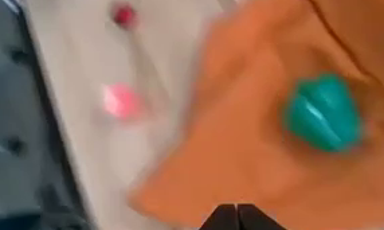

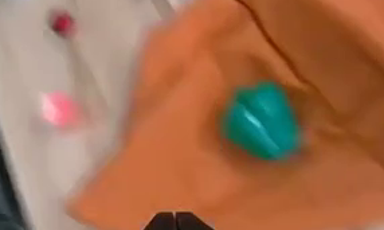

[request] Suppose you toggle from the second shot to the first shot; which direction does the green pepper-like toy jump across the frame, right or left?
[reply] right
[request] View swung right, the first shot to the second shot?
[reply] yes
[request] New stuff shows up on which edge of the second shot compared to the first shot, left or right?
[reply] right
